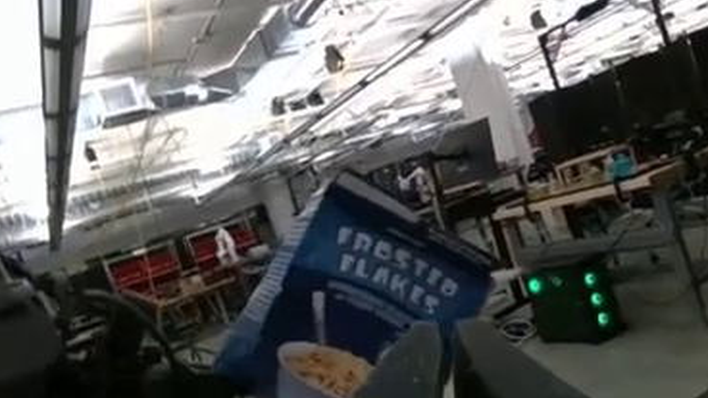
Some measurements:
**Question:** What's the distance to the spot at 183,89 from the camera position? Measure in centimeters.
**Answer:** 534.1

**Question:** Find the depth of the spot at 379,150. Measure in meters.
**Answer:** 5.465

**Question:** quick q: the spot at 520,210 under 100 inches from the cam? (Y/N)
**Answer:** N

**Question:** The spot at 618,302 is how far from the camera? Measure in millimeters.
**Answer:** 3812

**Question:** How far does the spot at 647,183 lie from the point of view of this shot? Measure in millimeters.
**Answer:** 3257

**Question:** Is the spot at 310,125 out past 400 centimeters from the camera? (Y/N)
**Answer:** Y

